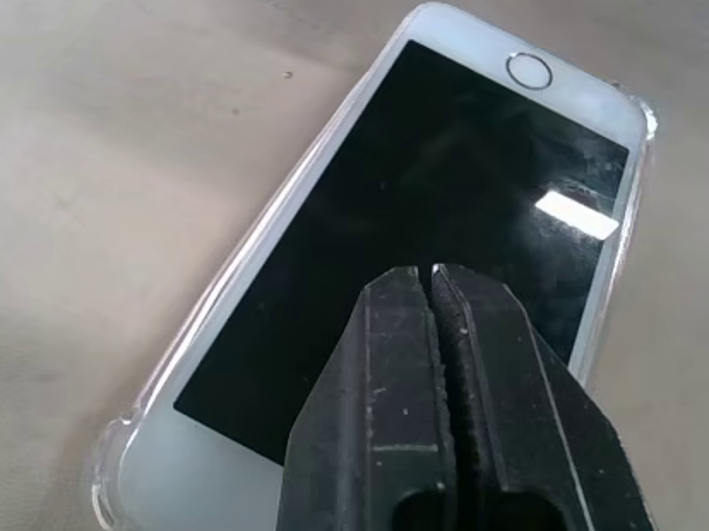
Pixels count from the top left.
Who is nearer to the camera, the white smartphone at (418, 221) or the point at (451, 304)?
The point at (451, 304)
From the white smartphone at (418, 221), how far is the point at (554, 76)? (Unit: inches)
2.1 in
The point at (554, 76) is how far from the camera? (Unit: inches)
5.7 in
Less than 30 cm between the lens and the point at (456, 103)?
Yes
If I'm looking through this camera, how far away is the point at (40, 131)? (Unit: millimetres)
114 mm
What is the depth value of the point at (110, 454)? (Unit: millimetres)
88 mm
